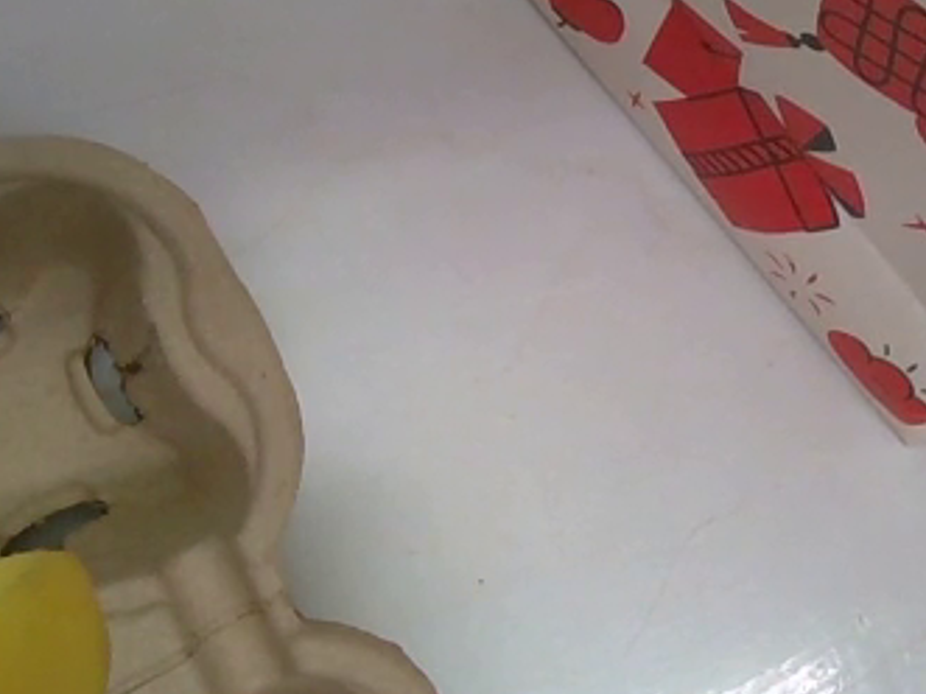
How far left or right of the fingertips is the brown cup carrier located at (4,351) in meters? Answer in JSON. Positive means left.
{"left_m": 0.14}
